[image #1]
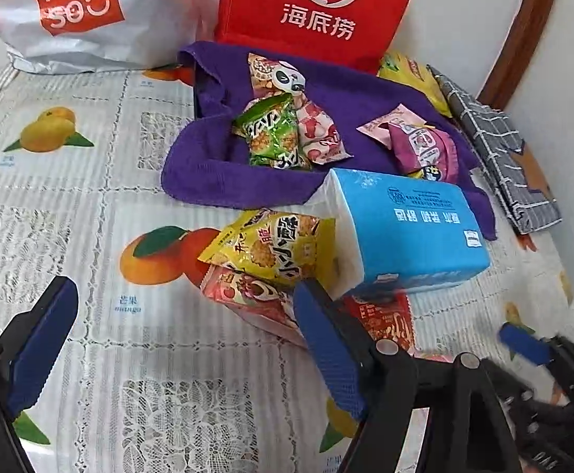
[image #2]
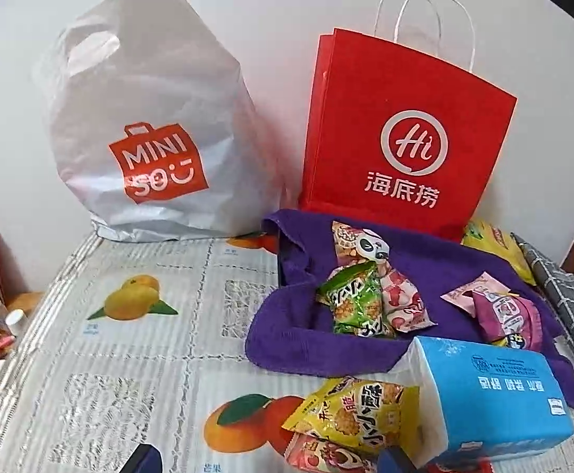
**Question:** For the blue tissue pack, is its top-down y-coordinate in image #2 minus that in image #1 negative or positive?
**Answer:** positive

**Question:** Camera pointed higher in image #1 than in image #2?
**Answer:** no

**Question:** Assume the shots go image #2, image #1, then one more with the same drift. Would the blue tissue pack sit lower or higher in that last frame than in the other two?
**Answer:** higher

